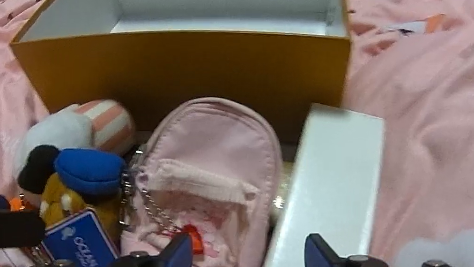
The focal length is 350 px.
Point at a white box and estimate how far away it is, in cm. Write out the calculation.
Pixel: (334, 185)
Endpoints: (285, 205), (371, 231)
Apparent size = √((371 - 285)² + (231 - 205)²) = 90 px
Actual size ≈ 5.7 cm
Depth = focal length · actual size / apparent size = 350 · 5.7 / 90 = 22.2 cm
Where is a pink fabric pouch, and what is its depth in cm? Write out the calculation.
Pixel: (209, 168)
Endpoints: (135, 183), (269, 210)
Apparent size = √((269 - 135)² + (210 - 183)²) = 137 px
Actual size ≈ 8.3 cm
Depth = focal length · actual size / apparent size = 350 · 8.3 / 137 = 21.2 cm
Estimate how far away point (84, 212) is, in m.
0.176
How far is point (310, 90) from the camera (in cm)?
26.8
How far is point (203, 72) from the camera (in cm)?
26.6
